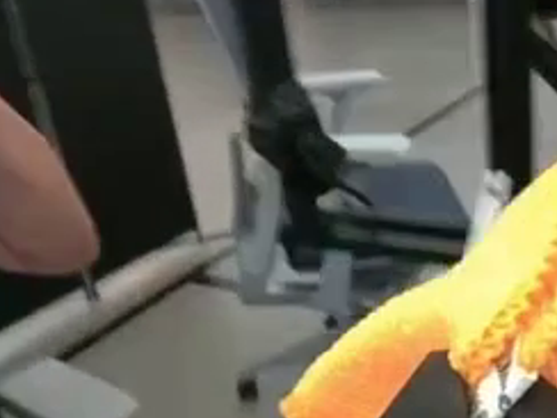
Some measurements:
In this image, the depth of the point at <400, 250> is roughly 2.5ft.
The range from the camera to the point at <503, 161> is 2.1ft.
Ranking the point at <206, 206> and the point at <154, 410> by depth, the farther comes out as the point at <206, 206>.
